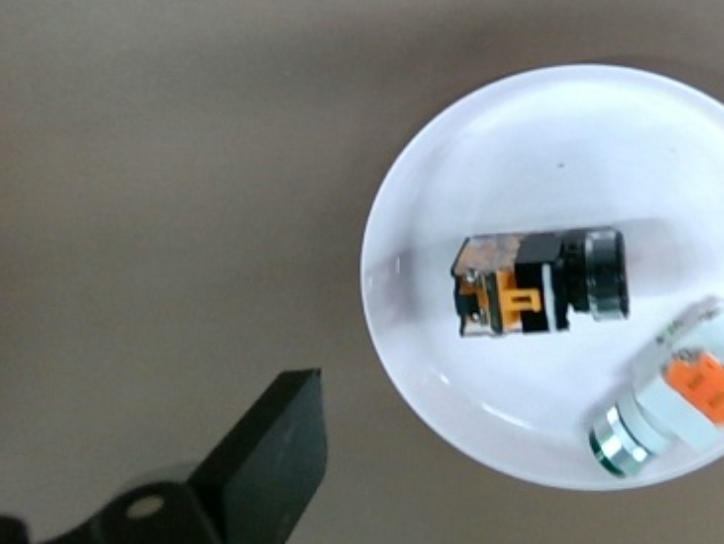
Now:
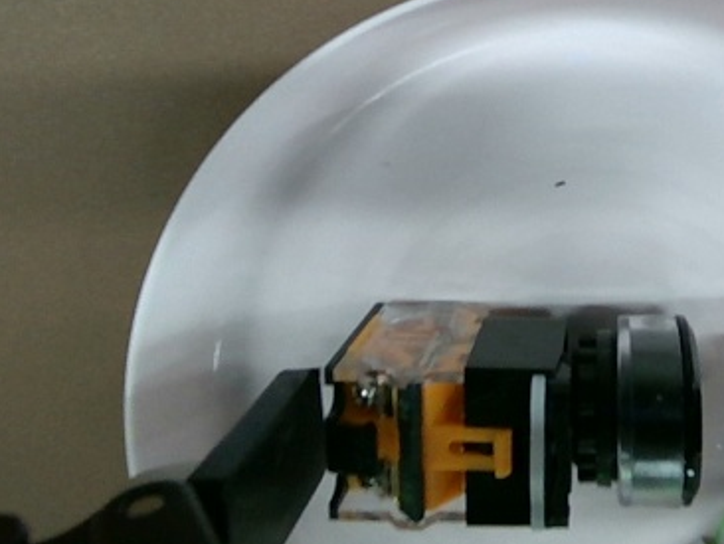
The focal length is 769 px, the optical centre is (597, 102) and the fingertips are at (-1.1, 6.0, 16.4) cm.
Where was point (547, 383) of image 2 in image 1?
[551, 267]
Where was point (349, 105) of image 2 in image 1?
[448, 140]
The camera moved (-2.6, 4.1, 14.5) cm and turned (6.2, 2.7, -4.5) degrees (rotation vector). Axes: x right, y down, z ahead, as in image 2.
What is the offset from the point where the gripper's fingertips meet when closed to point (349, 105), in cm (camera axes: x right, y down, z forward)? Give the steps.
Same point in image 1: (448, 140)
Lens distortion: small
With the camera's turn undone = (448, 140) rotated by (-6.2, -2.7, 4.5) degrees = (402, 211)
Shift in y = 211 - 105 = 106 px
Pixels from centre = 211 - 102 = 109 px
Depth = (focal length × move down - pixels from centre × move ahead) / shift = (769 × 4.1 - 109 × 14.5) / 106 = (3152.9 - 1580.5) / 106 = 1572.4 / 106 = 14.8 cm
Right of the camera = (x - centre x) × depth / focal length = (349 - 597) × 14.8 / 769 = -4.8 cm
Down from the camera = (y - centre y) × depth / focal length = (105 - 102) × 14.8 / 769 = 0.1 cm
Offset = (right, down, depth) - fingertips = (-4.8, 0.1, 14.8) - (-1.1, 6.0, 16.4) = (-3.7, -5.9, -1.6) cm
Would the fingertips close on that exact spot? no
